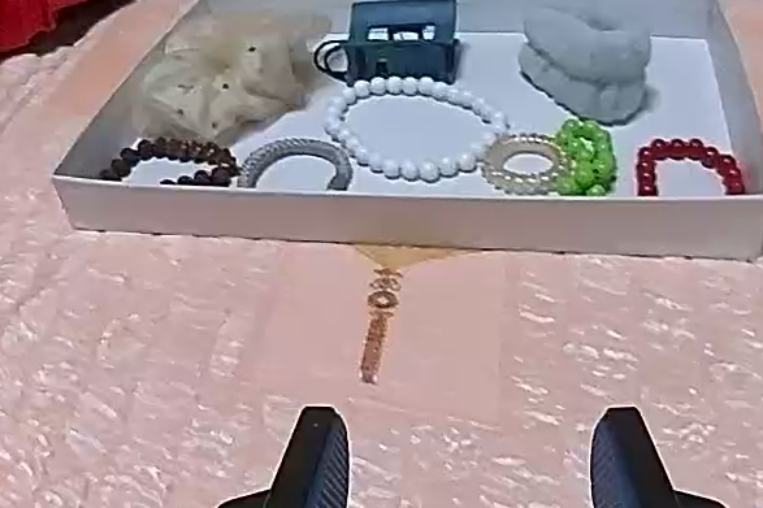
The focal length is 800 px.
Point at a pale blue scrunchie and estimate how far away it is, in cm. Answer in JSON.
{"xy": [589, 65], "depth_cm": 39.1}
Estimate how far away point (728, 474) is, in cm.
25.2
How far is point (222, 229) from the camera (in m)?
0.366
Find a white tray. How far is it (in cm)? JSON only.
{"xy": [697, 72], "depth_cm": 45.3}
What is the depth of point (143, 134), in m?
0.433
